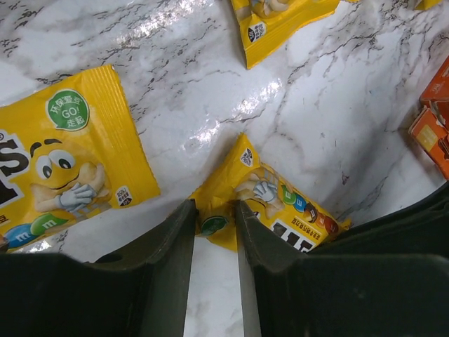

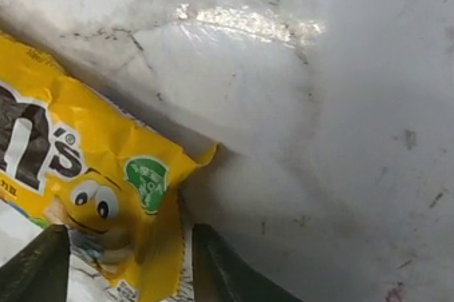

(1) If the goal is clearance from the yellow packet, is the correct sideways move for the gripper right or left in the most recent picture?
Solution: Right.
